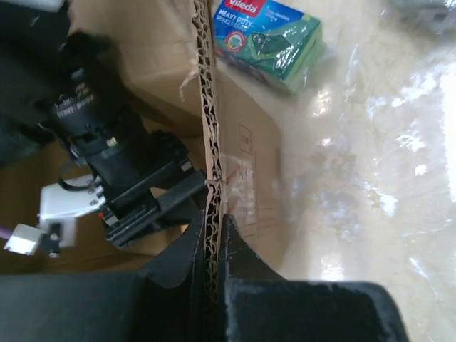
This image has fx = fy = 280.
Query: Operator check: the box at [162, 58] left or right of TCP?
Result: left
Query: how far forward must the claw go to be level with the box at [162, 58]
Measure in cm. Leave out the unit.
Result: 13.3
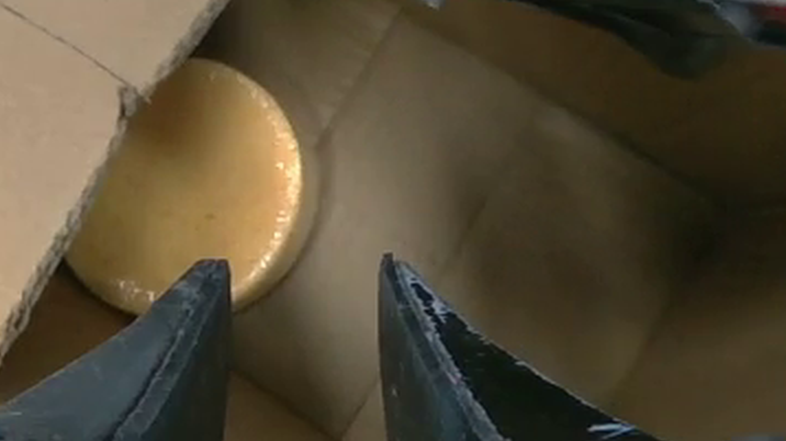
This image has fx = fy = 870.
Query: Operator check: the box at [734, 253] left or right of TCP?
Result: right
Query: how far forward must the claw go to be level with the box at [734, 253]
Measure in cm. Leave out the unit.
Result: 11.0
